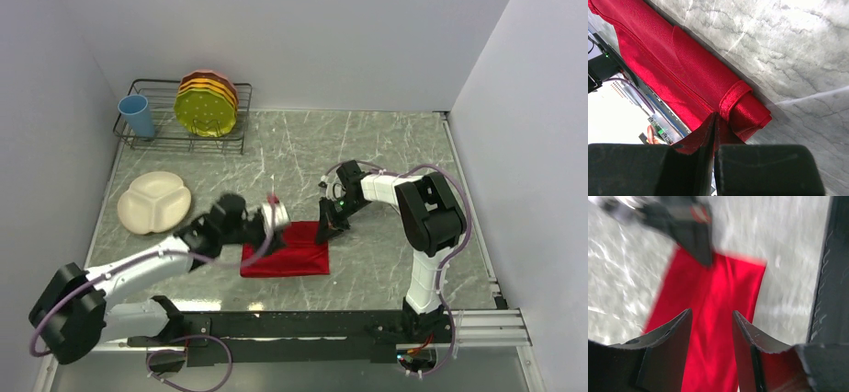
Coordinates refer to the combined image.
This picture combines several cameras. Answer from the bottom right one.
Tell me the distance between the camera and point x=832, y=213. No need to be exact. Reply in plain English.
=> I'd say 30 centimetres.
Report the depth value at the napkin at pixel x=710, y=290. No need to be exact. Reply in plain English.
=> I'd estimate 27 centimetres.
Could you work out the distance between point x=640, y=323 and the napkin at pixel x=710, y=290? No need to be exact. Reply in plain English.
=> I'd say 13 centimetres.
what is distance between point x=635, y=331 and point x=735, y=239
No need to be exact. Reply in plain English.
=> It comes to 23 centimetres.
What's the depth of point x=791, y=256 in this frame? No need to be exact. Reply in plain English.
=> Close to 28 centimetres.
